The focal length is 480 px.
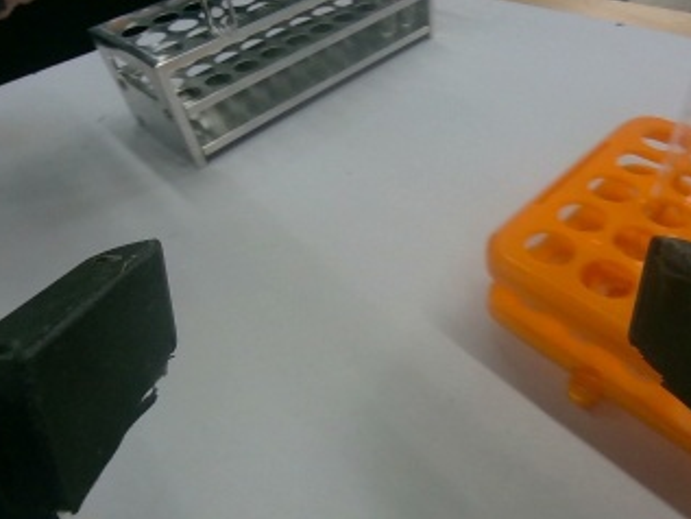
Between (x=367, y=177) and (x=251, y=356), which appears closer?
(x=251, y=356)

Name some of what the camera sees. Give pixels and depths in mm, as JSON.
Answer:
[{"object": "metal rack", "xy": [256, 64], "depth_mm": 322}, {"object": "orange rack", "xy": [646, 219], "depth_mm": 175}]

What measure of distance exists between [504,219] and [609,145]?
0.210ft

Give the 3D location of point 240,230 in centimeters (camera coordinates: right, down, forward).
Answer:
(-6.0, -1.7, 27.9)

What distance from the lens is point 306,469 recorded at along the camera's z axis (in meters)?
0.179

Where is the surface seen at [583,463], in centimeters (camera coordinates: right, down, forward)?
(8.5, 7.3, 16.5)

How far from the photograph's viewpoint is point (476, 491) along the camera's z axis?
0.165 meters

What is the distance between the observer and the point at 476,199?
0.267 m

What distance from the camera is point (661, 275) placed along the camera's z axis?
0.247 feet

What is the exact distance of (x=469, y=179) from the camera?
0.916 feet

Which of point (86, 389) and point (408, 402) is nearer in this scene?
point (86, 389)

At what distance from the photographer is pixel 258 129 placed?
1.154ft

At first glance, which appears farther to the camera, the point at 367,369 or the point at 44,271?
the point at 44,271

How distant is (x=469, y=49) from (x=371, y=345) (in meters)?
0.297

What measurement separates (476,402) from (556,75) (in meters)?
0.274

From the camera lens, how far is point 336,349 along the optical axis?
0.700 feet

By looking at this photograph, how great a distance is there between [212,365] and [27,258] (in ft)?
0.511

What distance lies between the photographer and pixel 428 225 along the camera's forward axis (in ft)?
0.849
